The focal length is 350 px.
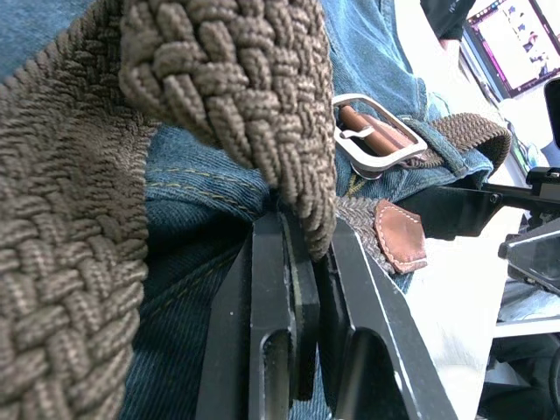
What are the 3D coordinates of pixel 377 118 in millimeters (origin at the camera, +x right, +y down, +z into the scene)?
(50, -47, 175)

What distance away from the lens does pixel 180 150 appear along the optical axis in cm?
9.6

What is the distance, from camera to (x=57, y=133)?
75 millimetres

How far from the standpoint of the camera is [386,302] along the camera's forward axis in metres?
0.062

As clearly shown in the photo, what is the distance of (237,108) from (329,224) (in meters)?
0.028

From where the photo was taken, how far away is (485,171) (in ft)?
0.644

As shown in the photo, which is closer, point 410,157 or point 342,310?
point 342,310

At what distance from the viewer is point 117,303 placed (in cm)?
6.0

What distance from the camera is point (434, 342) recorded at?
0.169m

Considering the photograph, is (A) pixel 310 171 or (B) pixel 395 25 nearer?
(A) pixel 310 171

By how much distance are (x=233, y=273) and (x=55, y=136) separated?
0.160ft

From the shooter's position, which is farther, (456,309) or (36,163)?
(456,309)

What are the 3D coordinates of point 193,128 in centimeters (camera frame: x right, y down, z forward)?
(-1.4, -1.3, 5.7)

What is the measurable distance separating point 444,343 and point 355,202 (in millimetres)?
104

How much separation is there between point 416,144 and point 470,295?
11.5 centimetres

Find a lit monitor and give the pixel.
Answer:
[518,39]

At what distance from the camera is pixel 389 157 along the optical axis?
14.8 centimetres

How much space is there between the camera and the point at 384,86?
0.234 m
